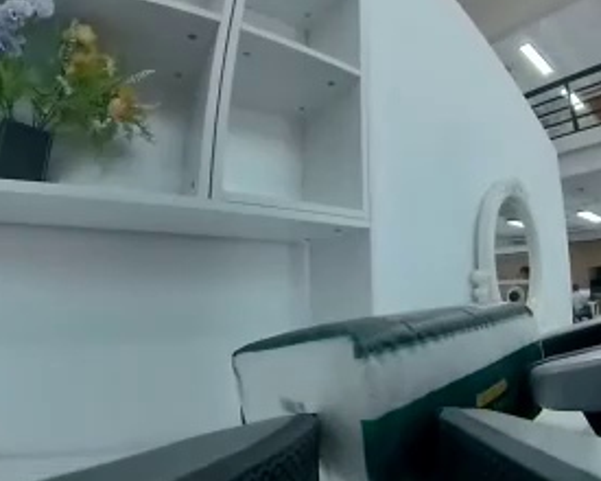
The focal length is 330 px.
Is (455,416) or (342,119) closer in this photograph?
(455,416)

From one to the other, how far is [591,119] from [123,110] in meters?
4.701

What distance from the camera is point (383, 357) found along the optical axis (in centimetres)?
8.8

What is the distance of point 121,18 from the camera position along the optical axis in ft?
1.594

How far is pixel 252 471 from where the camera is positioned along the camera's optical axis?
0.069m

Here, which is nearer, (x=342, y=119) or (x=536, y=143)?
(x=342, y=119)

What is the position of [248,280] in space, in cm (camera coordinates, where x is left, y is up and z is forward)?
(11.9, -9.0, 75.1)

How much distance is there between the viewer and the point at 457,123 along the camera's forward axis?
47.54 inches

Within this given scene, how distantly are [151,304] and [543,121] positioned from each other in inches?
179.72

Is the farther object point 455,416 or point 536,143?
point 536,143

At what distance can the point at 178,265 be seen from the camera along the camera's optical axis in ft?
2.246

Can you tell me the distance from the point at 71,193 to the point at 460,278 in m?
1.119

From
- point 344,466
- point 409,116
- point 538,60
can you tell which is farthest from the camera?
point 538,60

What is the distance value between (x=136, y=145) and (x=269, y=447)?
2.348ft

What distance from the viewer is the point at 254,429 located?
0.087 m

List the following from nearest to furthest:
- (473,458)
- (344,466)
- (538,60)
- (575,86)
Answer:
(473,458) → (344,466) → (575,86) → (538,60)

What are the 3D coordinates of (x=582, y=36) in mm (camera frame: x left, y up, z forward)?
(-3949, 3144, 3323)

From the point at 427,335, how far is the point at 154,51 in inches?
27.39

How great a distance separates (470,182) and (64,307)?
1.328 m

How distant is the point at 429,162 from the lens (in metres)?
1.073

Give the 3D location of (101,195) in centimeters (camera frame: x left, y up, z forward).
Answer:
(26.8, 6.1, 42.6)

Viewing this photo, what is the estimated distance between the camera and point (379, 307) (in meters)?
0.603

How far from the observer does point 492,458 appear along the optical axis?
2.44 inches
